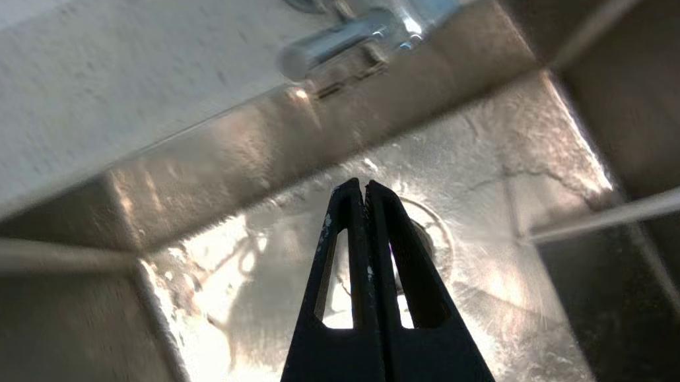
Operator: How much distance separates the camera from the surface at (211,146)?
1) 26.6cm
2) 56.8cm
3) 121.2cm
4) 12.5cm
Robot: 1
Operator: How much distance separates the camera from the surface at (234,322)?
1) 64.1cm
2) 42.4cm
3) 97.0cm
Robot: 2
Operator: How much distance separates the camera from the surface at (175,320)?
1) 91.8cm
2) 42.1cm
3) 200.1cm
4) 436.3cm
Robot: 2
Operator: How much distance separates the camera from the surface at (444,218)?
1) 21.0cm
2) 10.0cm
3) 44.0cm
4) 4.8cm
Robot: 3
